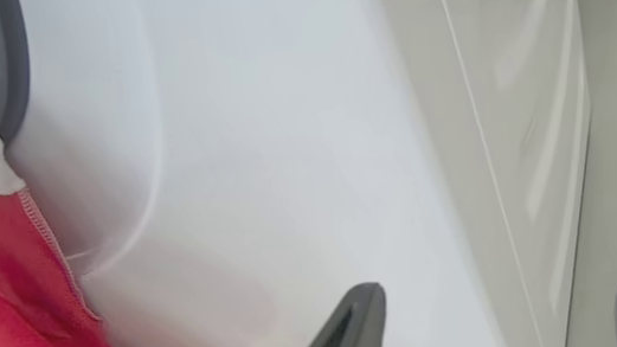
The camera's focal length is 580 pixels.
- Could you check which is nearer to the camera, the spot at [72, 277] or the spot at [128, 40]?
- Between the spot at [72, 277] and the spot at [128, 40], the one more in the foreground is the spot at [128, 40].
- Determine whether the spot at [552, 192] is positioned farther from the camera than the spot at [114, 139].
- Yes.
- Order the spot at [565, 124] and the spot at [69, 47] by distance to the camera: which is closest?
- When the spot at [565, 124] and the spot at [69, 47] are compared by distance to the camera, the closer is the spot at [69, 47].
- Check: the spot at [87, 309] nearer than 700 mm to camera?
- Yes.
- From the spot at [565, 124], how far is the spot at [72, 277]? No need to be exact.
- Straight-line distance, the spot at [565, 124] to the spot at [72, 277]: 353 mm.
